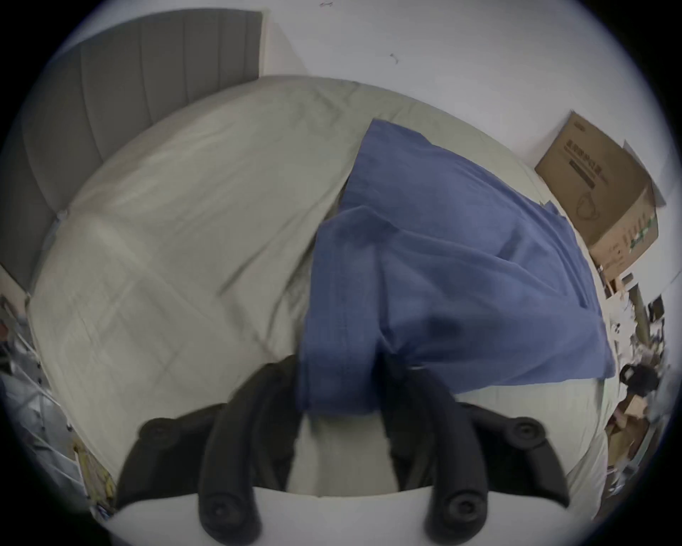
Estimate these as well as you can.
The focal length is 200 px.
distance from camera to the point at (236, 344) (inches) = 4.0
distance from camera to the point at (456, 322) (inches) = 5.8
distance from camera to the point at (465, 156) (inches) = 12.2
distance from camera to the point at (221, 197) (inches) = 6.2
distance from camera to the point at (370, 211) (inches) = 7.0
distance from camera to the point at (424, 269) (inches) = 6.7
